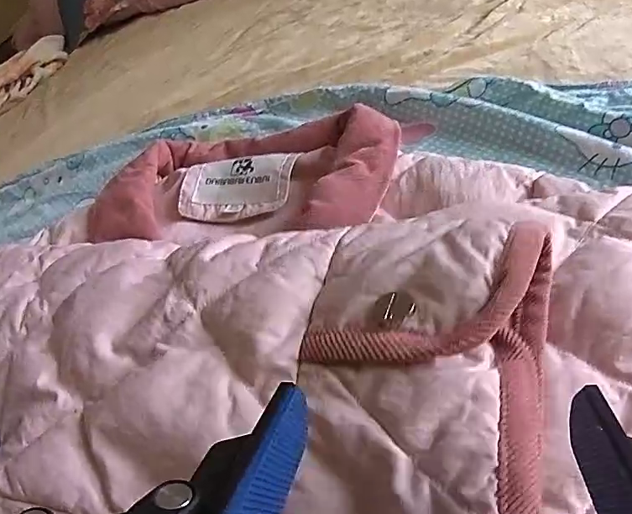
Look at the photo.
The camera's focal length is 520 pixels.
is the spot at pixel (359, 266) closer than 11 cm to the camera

nope

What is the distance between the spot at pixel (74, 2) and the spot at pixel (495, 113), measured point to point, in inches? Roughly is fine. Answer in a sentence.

The distance of the spot at pixel (74, 2) from the spot at pixel (495, 113) is about 47 in.

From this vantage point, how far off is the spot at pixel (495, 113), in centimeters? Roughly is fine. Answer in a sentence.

The spot at pixel (495, 113) lies at roughly 36 cm from the camera.

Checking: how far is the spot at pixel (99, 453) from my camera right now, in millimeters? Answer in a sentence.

The spot at pixel (99, 453) has a depth from the camera of 181 mm.

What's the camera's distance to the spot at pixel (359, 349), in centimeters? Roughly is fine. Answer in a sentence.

Looking through the camera, the spot at pixel (359, 349) is about 18 cm away.

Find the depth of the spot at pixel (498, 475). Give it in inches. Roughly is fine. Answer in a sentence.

The distance between the lens and the spot at pixel (498, 475) is 5 in.

